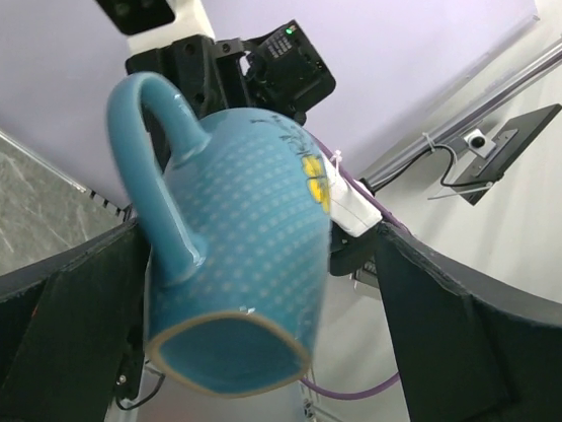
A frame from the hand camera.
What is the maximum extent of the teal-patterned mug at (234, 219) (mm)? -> That's around 114 millimeters.
